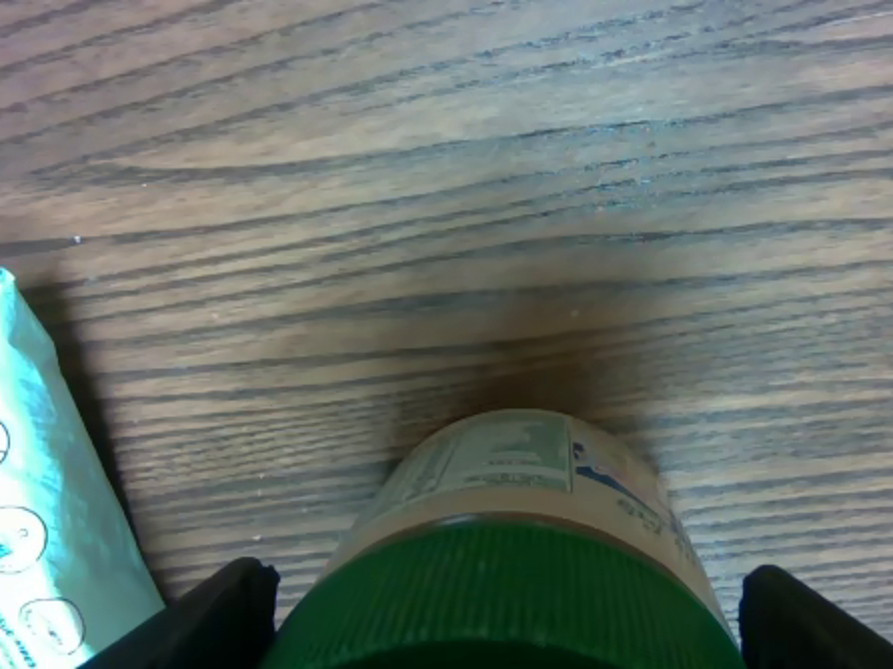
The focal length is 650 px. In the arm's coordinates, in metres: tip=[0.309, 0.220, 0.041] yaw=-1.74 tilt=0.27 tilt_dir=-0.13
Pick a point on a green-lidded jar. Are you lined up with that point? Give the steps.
Green-lidded jar: at (511, 601)
Going straight down, the gripper lands at: (527, 480)
Offset right in the picture ~ -0.001 m
Offset up in the picture ~ 0.015 m, ignoring height (the point only appears below the landing spot because of the viewpoint)
Picture right, in the arm's axes = (cos(yaw), sin(yaw)) = (cos(-1.74), sin(-1.74)) = (-0.168, -0.986)
Picture up, in the arm's axes = (-sin(yaw), cos(yaw)) = (0.986, -0.168)
Move = offset right * picture right + offset up * picture up = -0.001 * (-0.168, -0.986) + 0.015 * (0.986, -0.168) = (0.015, -0.002) m
Goal = tip + move = (0.309, 0.220) + (0.015, -0.002) = (0.324, 0.218) m
Distance to move = sqrt(0.015**2 + (-0.002)**2) = 0.015 m
Lined up (within 0.02 m)? 0.015 < 0.02, so yes
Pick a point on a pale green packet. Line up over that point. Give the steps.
Pale green packet: at (21, 581)
Going straight down, the gripper lands at: (527, 480)
Offset right in the picture ~ -0.095 m
Offset up in the picture ~ -0.011 m
Picture right, in the arm's axes = (cos(yaw), sin(yaw)) = (cos(-1.74), sin(-1.74)) = (-0.168, -0.986)
Picture up, in the arm's axes = (-sin(yaw), cos(yaw)) = (0.986, -0.168)
Move = offset right * picture right + offset up * picture up = -0.095 * (-0.168, -0.986) + (-0.011) * (0.986, -0.168) = (0.005, 0.096) m
Goal = tip + move = (0.309, 0.220) + (0.005, 0.096) = (0.314, 0.316) m
Distance to move = sqrt(0.005**2 + 0.096**2) = 0.096 m
Lined up to begin with (within 0.02 m)? 0.096 >= 0.02, so no
